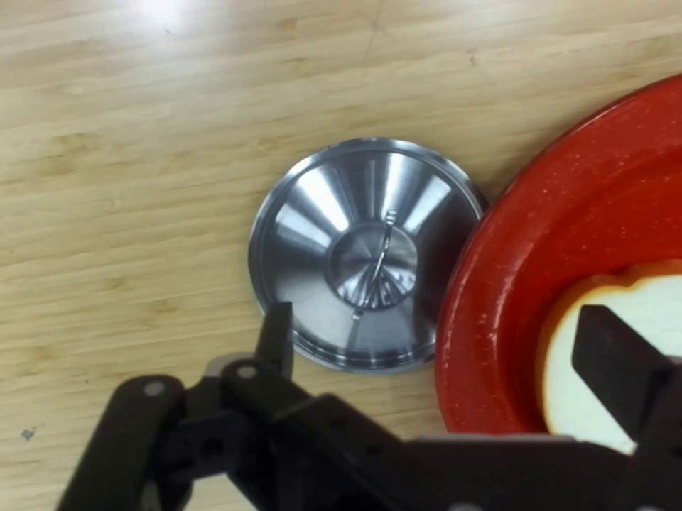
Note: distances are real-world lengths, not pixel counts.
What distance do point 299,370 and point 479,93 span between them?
16.8cm

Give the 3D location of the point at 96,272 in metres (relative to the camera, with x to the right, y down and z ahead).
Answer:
(-0.121, 0.008, 0.259)

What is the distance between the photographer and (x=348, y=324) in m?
0.269

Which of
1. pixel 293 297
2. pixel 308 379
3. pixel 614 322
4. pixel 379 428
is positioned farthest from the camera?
pixel 308 379

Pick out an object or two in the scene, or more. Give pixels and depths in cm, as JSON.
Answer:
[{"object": "red plate", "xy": [632, 191], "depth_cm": 24.9}, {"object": "lid", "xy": [368, 255], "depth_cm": 25.5}]

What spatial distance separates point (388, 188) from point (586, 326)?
0.115m

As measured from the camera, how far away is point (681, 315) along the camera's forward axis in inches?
9.80

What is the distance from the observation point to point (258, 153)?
240mm

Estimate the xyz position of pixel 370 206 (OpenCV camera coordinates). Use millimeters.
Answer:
(14, -23, 246)

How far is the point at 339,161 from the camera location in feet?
0.778

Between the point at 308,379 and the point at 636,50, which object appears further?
the point at 308,379

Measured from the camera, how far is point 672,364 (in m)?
0.123

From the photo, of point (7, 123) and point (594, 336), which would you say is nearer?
point (594, 336)

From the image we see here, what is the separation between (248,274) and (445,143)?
115 millimetres

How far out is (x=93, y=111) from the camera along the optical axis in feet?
0.758

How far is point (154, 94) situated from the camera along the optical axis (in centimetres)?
22.9

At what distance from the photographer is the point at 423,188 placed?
0.244 meters

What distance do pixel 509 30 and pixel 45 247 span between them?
0.237 metres
